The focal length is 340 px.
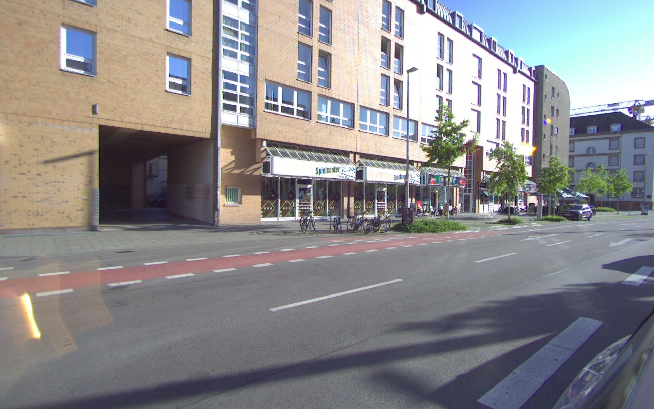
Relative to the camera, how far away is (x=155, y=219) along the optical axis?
18.4 m

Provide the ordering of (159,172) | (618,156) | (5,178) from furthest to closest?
(618,156) → (159,172) → (5,178)

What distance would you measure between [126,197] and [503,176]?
31475 millimetres

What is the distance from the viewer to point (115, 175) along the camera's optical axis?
1130 inches

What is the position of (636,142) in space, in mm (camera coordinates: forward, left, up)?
(66271, -61519, 10954)

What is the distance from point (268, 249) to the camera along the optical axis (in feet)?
35.7

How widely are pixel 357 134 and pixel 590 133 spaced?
71799 mm

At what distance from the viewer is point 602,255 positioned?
9.69m

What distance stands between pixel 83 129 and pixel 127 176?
16.9 meters

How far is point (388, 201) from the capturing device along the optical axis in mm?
27749

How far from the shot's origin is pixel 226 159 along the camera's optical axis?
18454 mm

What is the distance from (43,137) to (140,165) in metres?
18.3

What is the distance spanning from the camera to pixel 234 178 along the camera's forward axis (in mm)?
18763

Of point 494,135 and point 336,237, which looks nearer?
point 336,237

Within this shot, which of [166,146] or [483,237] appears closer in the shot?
[483,237]

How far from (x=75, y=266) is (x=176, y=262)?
2.20 meters

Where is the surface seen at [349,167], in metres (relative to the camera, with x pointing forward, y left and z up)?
(22.85, -1.79, 2.17)

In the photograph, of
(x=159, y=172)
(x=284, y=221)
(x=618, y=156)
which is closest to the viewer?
(x=284, y=221)

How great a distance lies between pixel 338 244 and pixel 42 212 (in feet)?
37.4

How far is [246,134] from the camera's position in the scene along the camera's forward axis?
19179mm

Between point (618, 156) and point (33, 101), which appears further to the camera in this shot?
point (618, 156)

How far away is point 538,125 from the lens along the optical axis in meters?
47.0

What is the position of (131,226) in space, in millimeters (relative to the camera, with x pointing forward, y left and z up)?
(15250, 8603, -1115)
